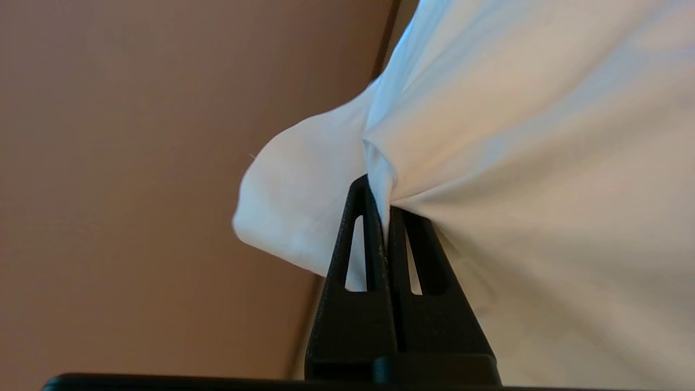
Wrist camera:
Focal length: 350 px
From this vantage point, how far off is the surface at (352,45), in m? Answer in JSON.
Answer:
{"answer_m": 1.379}
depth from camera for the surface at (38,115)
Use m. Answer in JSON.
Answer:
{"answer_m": 0.630}
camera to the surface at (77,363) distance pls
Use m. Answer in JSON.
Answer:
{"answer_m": 0.672}
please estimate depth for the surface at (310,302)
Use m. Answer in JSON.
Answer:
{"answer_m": 1.195}
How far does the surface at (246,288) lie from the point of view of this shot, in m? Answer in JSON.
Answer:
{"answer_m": 0.994}
